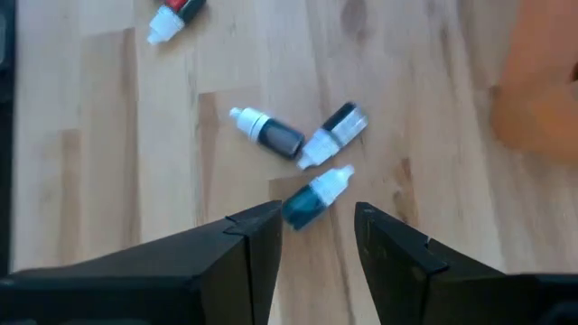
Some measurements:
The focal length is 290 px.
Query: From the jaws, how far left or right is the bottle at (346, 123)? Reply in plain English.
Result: Should be 0.7 inches to the right.
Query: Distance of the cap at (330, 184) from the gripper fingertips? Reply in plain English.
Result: The cap at (330, 184) is 2.4 inches away.
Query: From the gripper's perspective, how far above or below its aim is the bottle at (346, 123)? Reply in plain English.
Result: Roughly 0.7 inches up.
